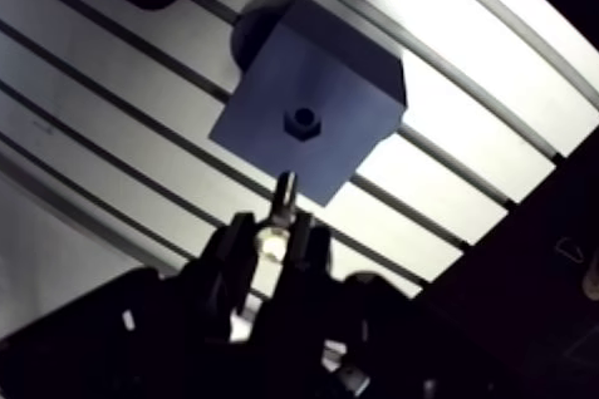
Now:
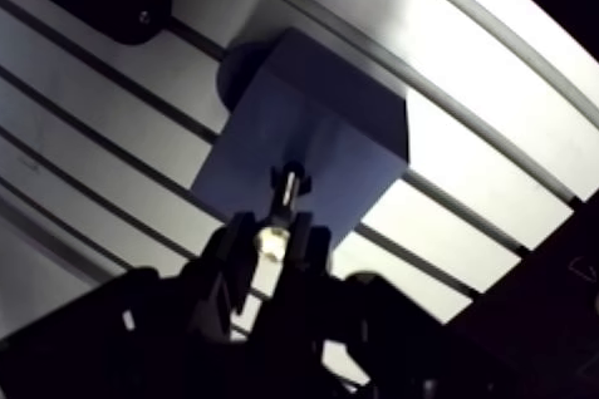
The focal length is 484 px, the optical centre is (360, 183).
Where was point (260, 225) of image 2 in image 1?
moved
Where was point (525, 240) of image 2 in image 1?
[511, 193]
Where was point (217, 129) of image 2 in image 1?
[230, 89]
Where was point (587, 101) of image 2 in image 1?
[566, 64]
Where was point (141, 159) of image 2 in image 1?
[154, 119]
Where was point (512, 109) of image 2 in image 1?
[498, 70]
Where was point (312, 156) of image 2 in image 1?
[318, 107]
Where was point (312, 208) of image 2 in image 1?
[320, 150]
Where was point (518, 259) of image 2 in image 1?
[505, 211]
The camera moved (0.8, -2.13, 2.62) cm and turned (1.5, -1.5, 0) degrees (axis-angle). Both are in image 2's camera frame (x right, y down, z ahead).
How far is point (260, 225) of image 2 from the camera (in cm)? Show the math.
Match in image 1: it moved, so can't triangulate
Depth by eye ≈ 17.7 cm
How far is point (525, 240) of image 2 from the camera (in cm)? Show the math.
Match in image 1: (511, 193)
Lens distortion: too large to triangulate
Depth by eye ≈ 30.5 cm
